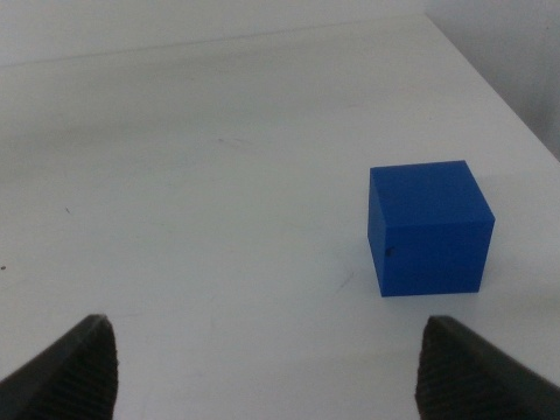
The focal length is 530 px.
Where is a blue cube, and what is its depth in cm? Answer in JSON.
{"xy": [431, 228], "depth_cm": 25.5}
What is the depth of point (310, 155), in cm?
40.1
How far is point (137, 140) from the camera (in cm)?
45.0
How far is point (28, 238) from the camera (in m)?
0.363
